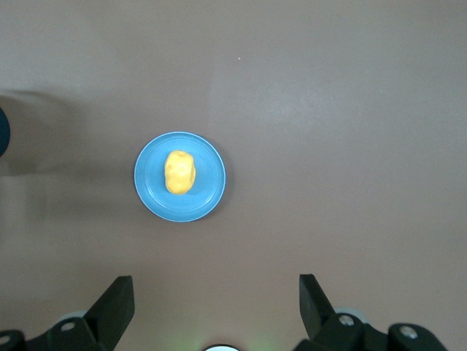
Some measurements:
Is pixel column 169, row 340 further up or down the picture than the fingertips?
Pixel column 169, row 340 is further down in the picture.
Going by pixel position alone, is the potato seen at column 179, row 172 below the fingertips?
No.
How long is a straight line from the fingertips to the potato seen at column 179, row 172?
I estimate 43.3 cm.
